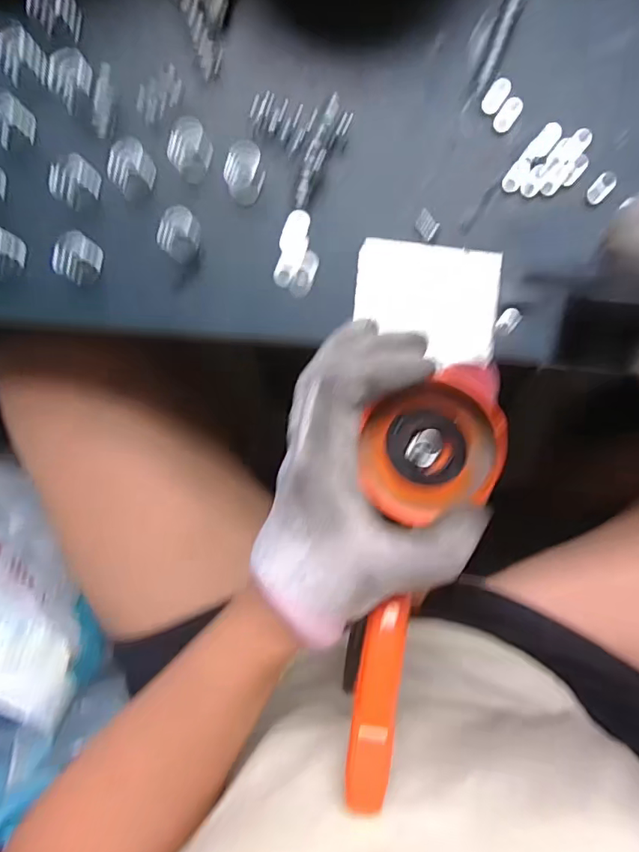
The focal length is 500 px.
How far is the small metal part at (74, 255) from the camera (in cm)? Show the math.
Opposite edges: (77, 231), (77, 286)
Physical size ≈ 2.8 cm
Size in the image = 286 − 231 = 55 px
Distance = focal length × physical size / size in the image = 500 × 2.8 / 55 = 25.5 cm
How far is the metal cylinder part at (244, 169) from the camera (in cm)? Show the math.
Opposite edges: (236, 142), (251, 205)
Physical size ≈ 3.3 cm
Size in the image = √((251 − 236)² + (205 − 142)²) = 65 px
Distance = focal length × physical size / size in the image = 500 × 3.3 / 65 = 25.4 cm
